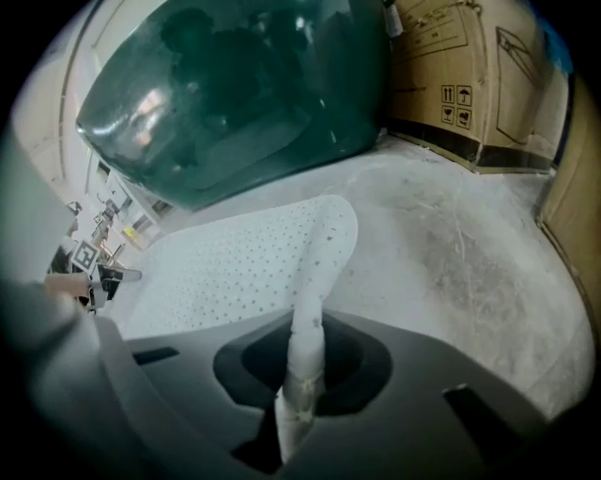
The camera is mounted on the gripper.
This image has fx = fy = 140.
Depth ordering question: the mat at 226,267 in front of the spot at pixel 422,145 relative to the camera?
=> yes
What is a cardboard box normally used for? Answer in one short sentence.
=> It is normally used for packing, storing or shipping goods.
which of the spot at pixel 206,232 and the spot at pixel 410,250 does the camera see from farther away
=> the spot at pixel 206,232
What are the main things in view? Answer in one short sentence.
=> A large glossy green rounded object, a cardboard box, a white mat dotted with holes and part of a grey gripper are in view on a grey surface.
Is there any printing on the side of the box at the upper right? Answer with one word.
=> Yes
